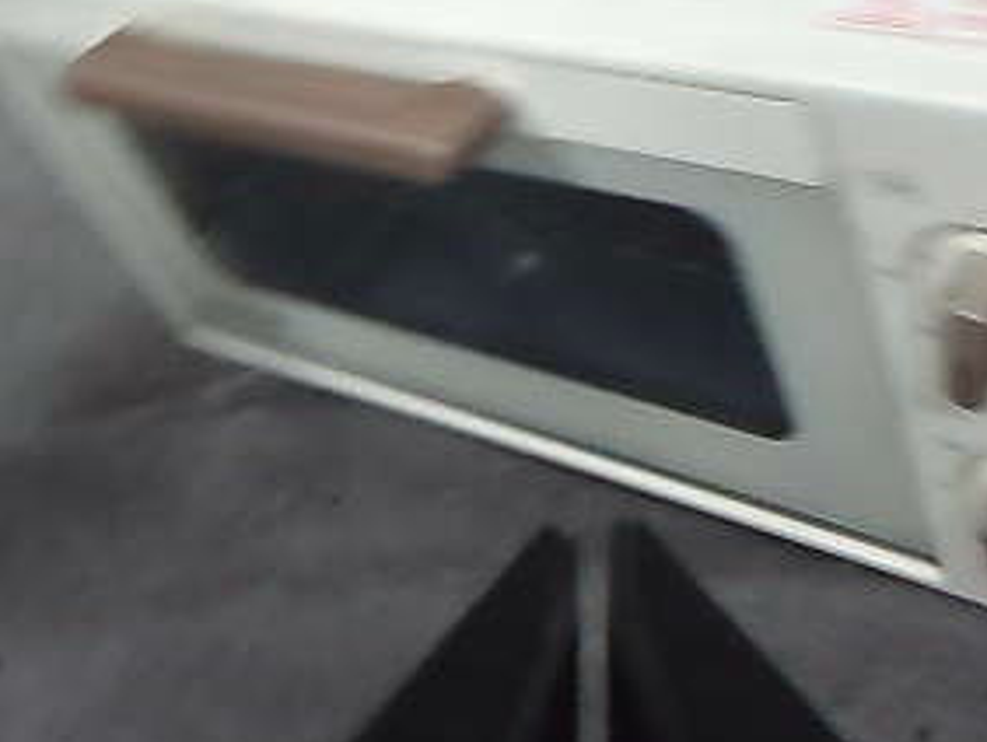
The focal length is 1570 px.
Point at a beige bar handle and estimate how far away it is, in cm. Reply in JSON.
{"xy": [411, 131], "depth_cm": 36.4}
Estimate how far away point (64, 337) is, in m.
0.651
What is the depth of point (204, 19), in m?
0.412
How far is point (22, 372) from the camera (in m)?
0.643
